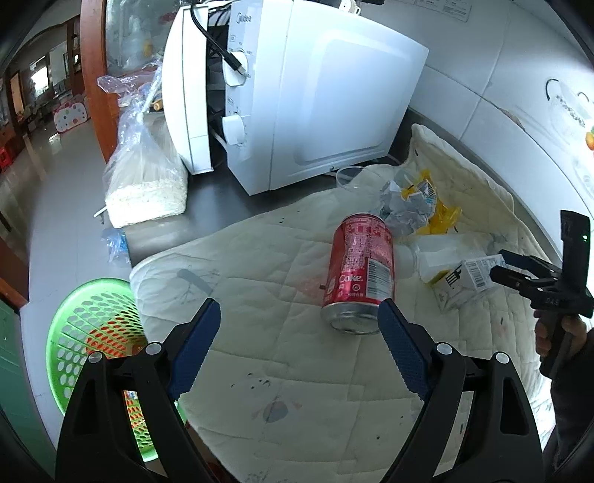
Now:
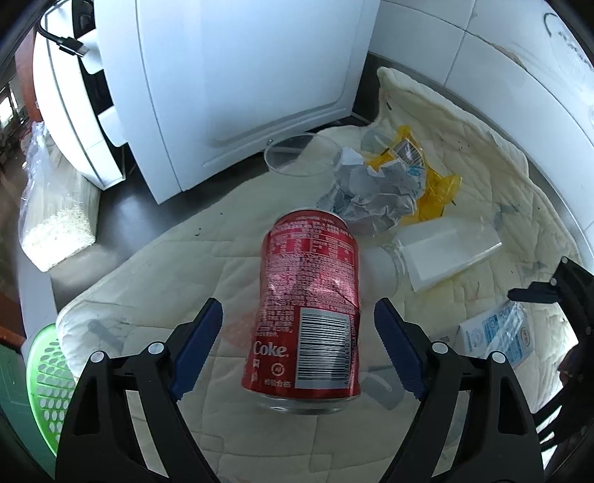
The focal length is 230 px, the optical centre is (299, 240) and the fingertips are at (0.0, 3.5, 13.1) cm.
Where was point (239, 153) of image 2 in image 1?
[311, 172]
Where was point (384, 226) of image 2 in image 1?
[407, 232]
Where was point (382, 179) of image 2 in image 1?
[409, 203]
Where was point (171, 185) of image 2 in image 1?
[263, 185]
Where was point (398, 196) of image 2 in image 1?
[418, 214]
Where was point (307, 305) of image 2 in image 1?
[371, 257]
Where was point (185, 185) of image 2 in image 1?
[273, 187]
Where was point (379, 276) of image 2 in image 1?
[403, 261]
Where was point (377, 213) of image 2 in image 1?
[404, 222]
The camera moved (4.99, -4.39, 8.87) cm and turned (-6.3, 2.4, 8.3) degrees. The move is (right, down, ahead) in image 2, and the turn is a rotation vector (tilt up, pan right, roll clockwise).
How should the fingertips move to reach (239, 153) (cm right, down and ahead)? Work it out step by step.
Same point in image 1: (311, 172)
Lens distortion: too large to triangulate
Depth ~ 21.7 cm
Right of the camera ~ -6.1 cm
Down from the camera ~ -8.8 cm
From the fingertips = (right, down, depth) - fingertips = (-6.1, -8.8, 21.7) - (0.0, 3.5, 13.1) = (-6.1, -12.3, 8.6) cm
Is that point where the fingertips would close? no
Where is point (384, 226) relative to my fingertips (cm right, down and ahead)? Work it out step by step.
Same point in image 1: (407, 232)
Lens distortion: too large to triangulate
Depth ~ 15.8 cm
Right of the camera ~ 6.1 cm
Down from the camera ~ -1.0 cm
From the fingertips = (right, down, depth) - fingertips = (6.1, -1.0, 15.8) - (0.0, 3.5, 13.1) = (6.1, -4.5, 2.7) cm
Is that point where the fingertips would close? no
